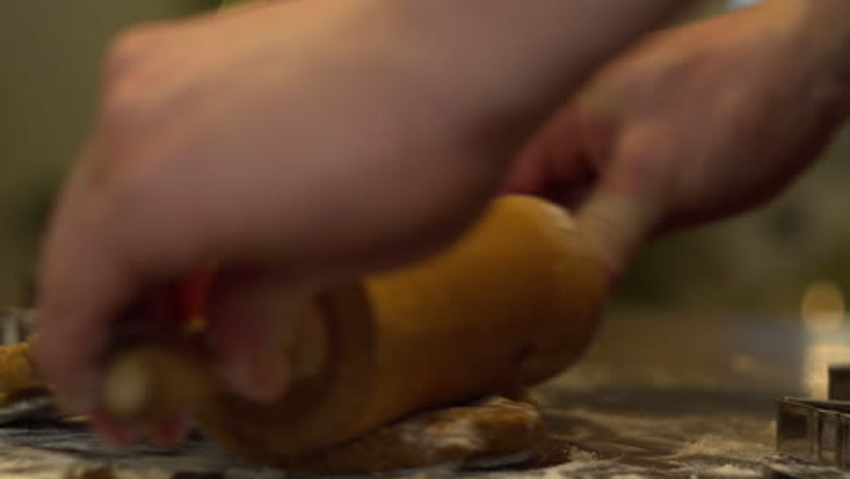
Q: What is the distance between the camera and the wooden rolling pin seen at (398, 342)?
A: 0.509 m
